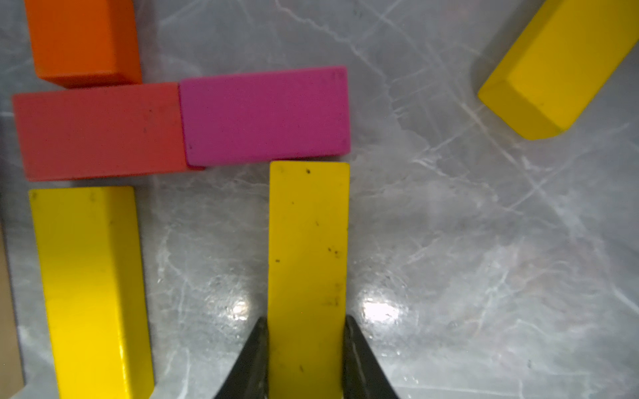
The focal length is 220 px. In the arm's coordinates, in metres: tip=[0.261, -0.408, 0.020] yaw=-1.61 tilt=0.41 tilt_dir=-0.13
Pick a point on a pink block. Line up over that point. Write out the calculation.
Pink block: at (265, 117)
Spot straight below the gripper: (309, 326)
Gap right in the image ≈ -0.015 m
Gap up in the image ≈ 0.079 m
Image right, in the arm's axes = (cos(yaw), sin(yaw)) = (cos(-1.61), sin(-1.61)) = (-0.039, -0.999)
Image up, in the arm's axes = (-sin(yaw), cos(yaw)) = (0.999, -0.039)
Move = gap right * image right + gap up * image up = -0.015 * (-0.039, -0.999) + 0.079 * (0.999, -0.039) = (0.080, 0.012) m
Goal = tip + move = (0.261, -0.408) + (0.080, 0.012) = (0.341, -0.396) m
Length of the move = sqrt(0.080^2 + 0.012^2) = 0.081 m
Lined up before the move (within 0.02 m)? 0.081 >= 0.02, so no
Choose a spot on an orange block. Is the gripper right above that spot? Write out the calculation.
Orange block: at (83, 32)
Spot straight below the gripper: (309, 326)
Gap right in the image ≈ -0.078 m
Gap up in the image ≈ 0.107 m
Image right, in the arm's axes = (cos(yaw), sin(yaw)) = (cos(-1.61), sin(-1.61)) = (-0.039, -0.999)
Image up, in the arm's axes = (-sin(yaw), cos(yaw)) = (0.999, -0.039)
Move = gap right * image right + gap up * image up = -0.078 * (-0.039, -0.999) + 0.107 * (0.999, -0.039) = (0.110, 0.074) m
Goal = tip + move = (0.261, -0.408) + (0.110, 0.074) = (0.371, -0.334) m
Length of the move = sqrt(0.110^2 + 0.074^2) = 0.133 m
Lined up (within 0.02 m)? 0.133 >= 0.02, so no
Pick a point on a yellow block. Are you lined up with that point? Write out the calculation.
Yellow block: at (85, 220)
Spot straight below the gripper: (309, 326)
Gap right in the image ≈ -0.084 m
Gap up in the image ≈ 0.045 m
Image right, in the arm's axes = (cos(yaw), sin(yaw)) = (cos(-1.61), sin(-1.61)) = (-0.039, -0.999)
Image up, in the arm's axes = (-sin(yaw), cos(yaw)) = (0.999, -0.039)
Move = gap right * image right + gap up * image up = -0.084 * (-0.039, -0.999) + 0.045 * (0.999, -0.039) = (0.048, 0.082) m
Goal = tip + move = (0.261, -0.408) + (0.048, 0.082) = (0.309, -0.326) m
Length of the move = sqrt(0.048^2 + 0.082^2) = 0.095 m
Lined up (within 0.02 m)? 0.095 >= 0.02, so no
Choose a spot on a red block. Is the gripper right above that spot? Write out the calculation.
Red block: at (101, 132)
Spot straight below the gripper: (309, 326)
Gap right in the image ≈ -0.075 m
Gap up in the image ≈ 0.075 m
Image right, in the arm's axes = (cos(yaw), sin(yaw)) = (cos(-1.61), sin(-1.61)) = (-0.039, -0.999)
Image up, in the arm's axes = (-sin(yaw), cos(yaw)) = (0.999, -0.039)
Move = gap right * image right + gap up * image up = -0.075 * (-0.039, -0.999) + 0.075 * (0.999, -0.039) = (0.078, 0.072) m
Goal = tip + move = (0.261, -0.408) + (0.078, 0.072) = (0.339, -0.336) m
Length of the move = sqrt(0.078^2 + 0.072^2) = 0.106 m
Lined up (within 0.02 m)? 0.106 >= 0.02, so no
